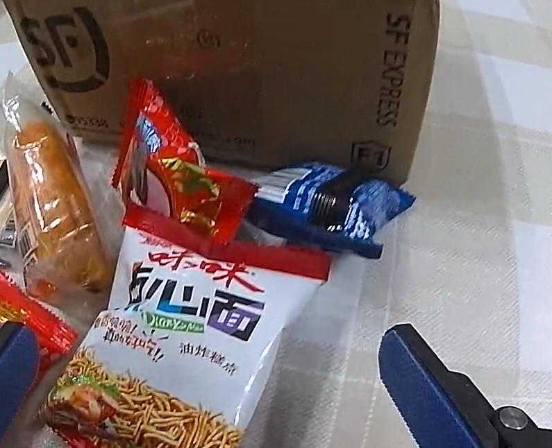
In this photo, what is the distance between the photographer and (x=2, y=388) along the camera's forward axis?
0.079 meters

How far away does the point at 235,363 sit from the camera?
0.471ft

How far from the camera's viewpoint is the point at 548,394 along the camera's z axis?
0.161m

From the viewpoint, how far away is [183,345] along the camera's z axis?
0.144 meters

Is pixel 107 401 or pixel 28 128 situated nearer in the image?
pixel 107 401

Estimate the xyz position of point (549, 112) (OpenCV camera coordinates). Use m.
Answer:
(0.208, -0.079, 0.263)

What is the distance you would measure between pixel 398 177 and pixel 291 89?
74 mm

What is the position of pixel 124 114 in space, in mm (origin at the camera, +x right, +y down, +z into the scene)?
(-85, -63, 226)

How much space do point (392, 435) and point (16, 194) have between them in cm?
20.7

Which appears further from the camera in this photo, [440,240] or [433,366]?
[440,240]

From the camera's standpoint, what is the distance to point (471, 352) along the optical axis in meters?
0.177

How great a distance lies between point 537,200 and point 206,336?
0.670 feet

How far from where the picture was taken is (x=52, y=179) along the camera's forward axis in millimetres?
182

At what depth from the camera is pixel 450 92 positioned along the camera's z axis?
276 millimetres

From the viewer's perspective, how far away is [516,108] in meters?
0.265

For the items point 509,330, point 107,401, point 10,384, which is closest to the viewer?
point 10,384

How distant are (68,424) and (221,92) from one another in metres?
0.166

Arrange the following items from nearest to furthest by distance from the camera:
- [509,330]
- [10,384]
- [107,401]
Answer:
[10,384]
[107,401]
[509,330]

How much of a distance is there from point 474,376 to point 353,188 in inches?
4.03

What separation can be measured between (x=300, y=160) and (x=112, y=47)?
11.2cm

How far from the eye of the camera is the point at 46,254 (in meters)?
0.168

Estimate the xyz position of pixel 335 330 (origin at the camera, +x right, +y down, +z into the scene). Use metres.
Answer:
(0.028, 0.048, 0.188)
